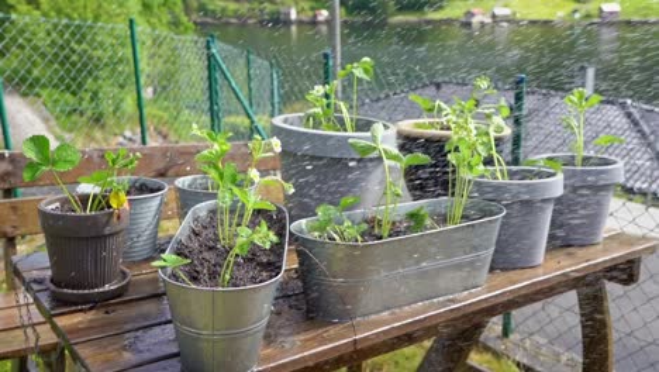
**Question:** If I'm looking through this camera, how far away is the small green sprout at (389,181) in m? A rough figure will do.
**Answer:** 1.9 meters.

**Question:** I want to know how far the metal rim of bucket at (302,223) is from the camera. Use m. A rough figure will do.
**Answer:** 1.8 meters.

**Question:** Depth reading at the point at (331,155) in m? A rough figure will do.
**Answer:** 2.0 meters.

**Question:** How far would I have to move to get from the small green sprout at (389,181) to the metal rim of bucket at (302,223) in a straight line in m? A rough figure will do.
**Answer:** 0.2 meters.

**Question:** Are the camera and the point at (59,271) separated by more than 1.2 meters? Yes or no?
**Answer:** Yes.

**Question:** What is the depth value of the point at (420,257) in m? A rough figure will do.
**Answer:** 1.8 meters.

